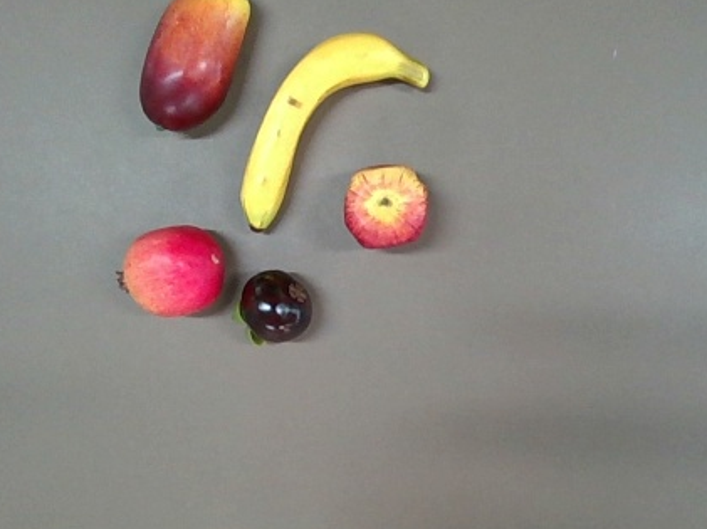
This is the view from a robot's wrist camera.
Q1. A vertical partition drawn in the image halfway between the red fruit located at (173, 264) and the smooth red-pink fruit located at (385, 209) splits the picture in two. Which part holds the smooth red-pink fruit located at (385, 209): right or left?
A1. right

Q2. From the viewpoint of someone looking back toward the camera, is the red fruit located at (173, 264) right of the smooth red-pink fruit located at (385, 209)?
A2. yes

